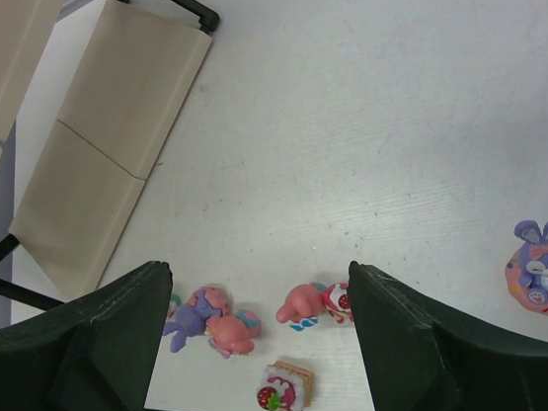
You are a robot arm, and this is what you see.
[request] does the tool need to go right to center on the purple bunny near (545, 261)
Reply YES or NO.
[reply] YES
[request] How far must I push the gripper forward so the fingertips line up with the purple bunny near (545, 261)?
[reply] 0.075 m
